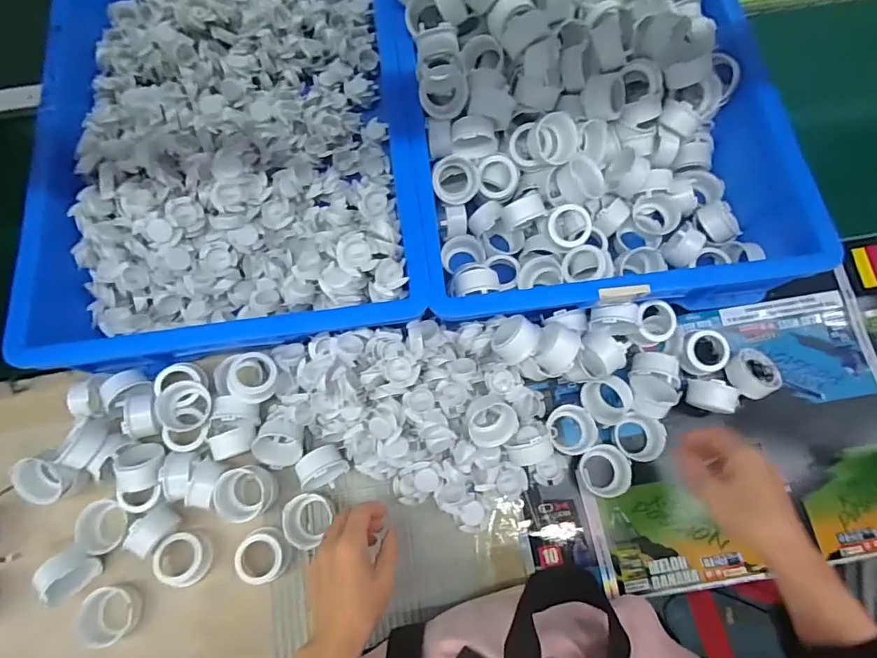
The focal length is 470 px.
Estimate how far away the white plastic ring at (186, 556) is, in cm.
50.1
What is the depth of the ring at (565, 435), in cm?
54.3
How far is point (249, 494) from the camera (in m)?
0.495
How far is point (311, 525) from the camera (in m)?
0.502
